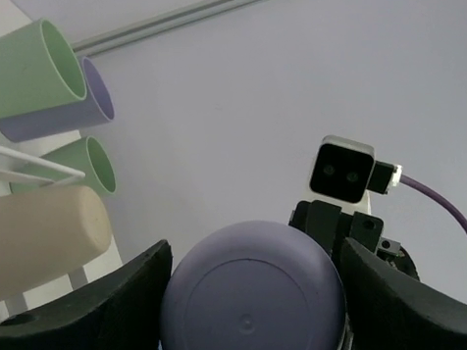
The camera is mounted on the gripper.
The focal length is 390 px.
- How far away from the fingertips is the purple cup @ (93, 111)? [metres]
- 0.406 metres
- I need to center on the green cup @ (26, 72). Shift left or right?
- left
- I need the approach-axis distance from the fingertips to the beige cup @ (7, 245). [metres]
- 0.057 metres
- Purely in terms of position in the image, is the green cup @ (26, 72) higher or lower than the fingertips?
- higher
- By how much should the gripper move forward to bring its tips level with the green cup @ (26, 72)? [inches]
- 9.9 inches
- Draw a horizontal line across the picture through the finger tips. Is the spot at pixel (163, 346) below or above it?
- below
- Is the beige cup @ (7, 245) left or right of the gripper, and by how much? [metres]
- left: 0.165 metres
